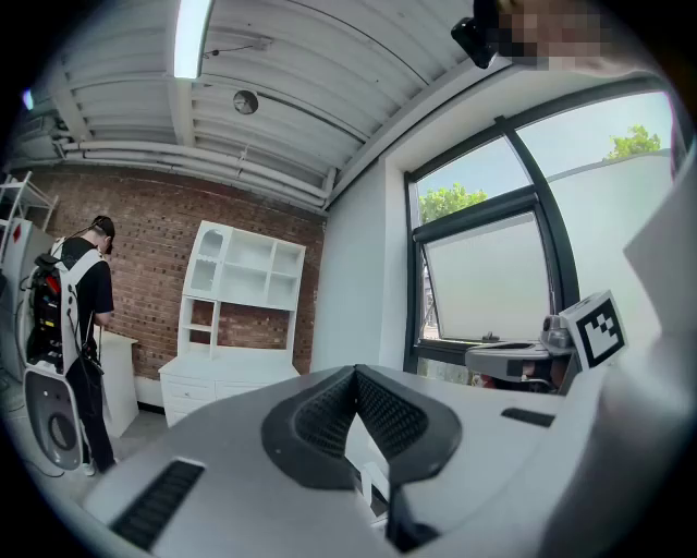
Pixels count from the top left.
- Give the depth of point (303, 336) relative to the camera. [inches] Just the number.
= 71.0
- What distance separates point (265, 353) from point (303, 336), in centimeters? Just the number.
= 47.4
